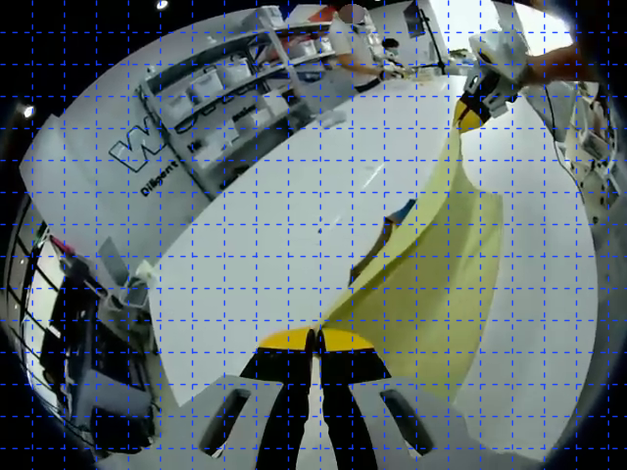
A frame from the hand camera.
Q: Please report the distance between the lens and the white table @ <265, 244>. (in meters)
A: It's 0.457 m away.
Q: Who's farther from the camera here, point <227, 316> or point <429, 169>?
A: Point <429, 169>.
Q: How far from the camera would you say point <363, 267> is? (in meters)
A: The camera is 0.314 m from point <363, 267>.
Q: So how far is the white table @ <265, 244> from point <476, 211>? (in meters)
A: Roughly 0.428 m in a straight line.
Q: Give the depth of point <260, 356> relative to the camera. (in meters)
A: Roughly 0.075 m from the viewpoint.
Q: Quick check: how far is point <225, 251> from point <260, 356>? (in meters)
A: That's roughly 0.476 m.
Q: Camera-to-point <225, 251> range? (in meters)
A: It's about 0.501 m away.
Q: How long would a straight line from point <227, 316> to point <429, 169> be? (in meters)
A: approx 0.533 m
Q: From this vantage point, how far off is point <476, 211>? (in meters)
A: Point <476, 211> sits about 0.269 m away.
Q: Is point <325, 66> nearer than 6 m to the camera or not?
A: Yes
